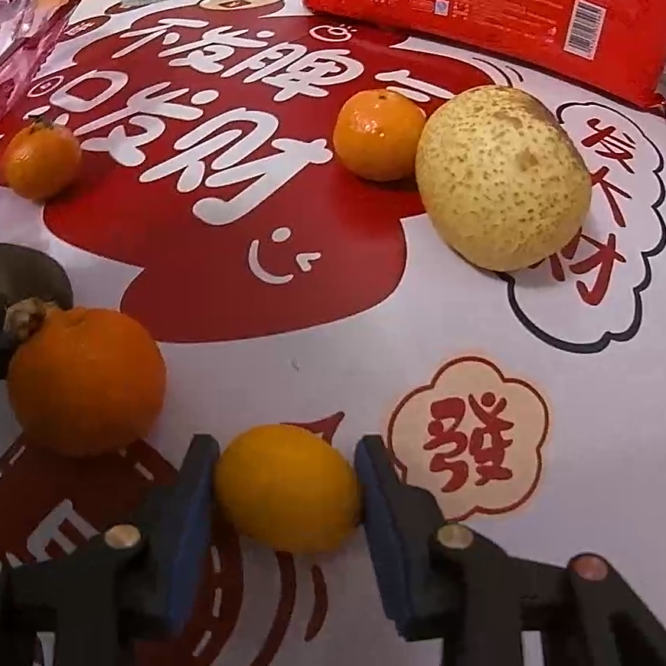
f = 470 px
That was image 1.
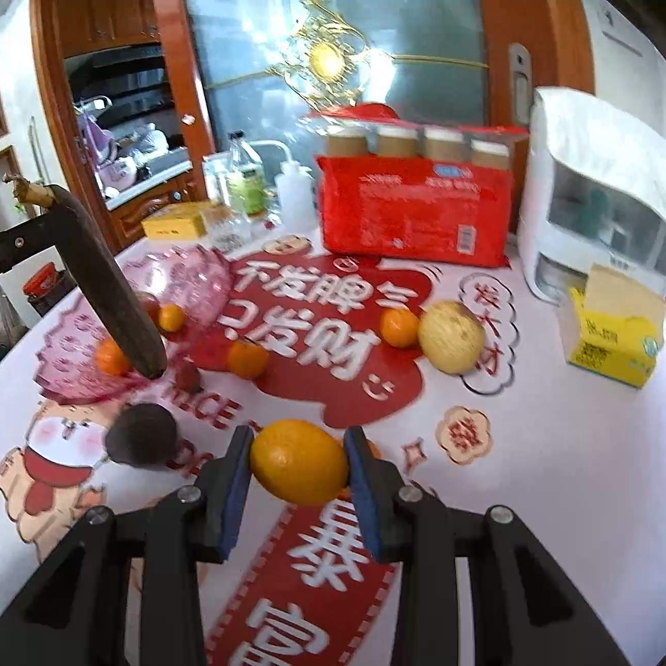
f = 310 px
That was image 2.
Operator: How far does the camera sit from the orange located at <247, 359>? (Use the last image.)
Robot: Depth: 29.5 centimeters.
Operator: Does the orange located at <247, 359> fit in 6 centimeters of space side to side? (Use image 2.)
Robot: Yes
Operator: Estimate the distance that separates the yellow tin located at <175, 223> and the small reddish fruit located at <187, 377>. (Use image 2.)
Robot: Roughly 45.2 centimeters.
